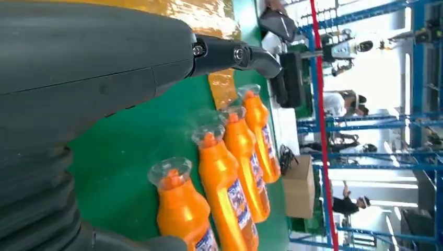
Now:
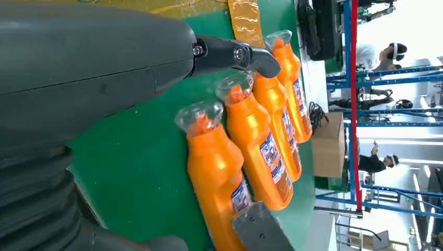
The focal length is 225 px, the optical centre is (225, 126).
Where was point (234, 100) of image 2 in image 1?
[207, 145]
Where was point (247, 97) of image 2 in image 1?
[218, 143]
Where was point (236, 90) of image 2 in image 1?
[209, 136]
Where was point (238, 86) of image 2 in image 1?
[211, 133]
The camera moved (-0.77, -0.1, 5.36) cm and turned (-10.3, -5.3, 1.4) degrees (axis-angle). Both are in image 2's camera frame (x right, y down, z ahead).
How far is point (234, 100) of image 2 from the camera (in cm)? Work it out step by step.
Match in image 1: (207, 145)
Lens distortion: small
Without the rotation = (207, 145) rotated by (10.3, 5.3, -1.4) degrees = (228, 105)
Shift in x = 228 − 234 = -6 px, too small to triangulate
Depth ≈ 33.2 cm
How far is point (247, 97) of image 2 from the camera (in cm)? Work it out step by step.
Match in image 1: (218, 143)
Lens distortion: small
Without the rotation = (218, 143) rotated by (10.3, 5.3, -1.4) degrees = (239, 102)
Shift in x = 239 − 247 = -8 px, too small to triangulate
Depth ≈ 33.8 cm
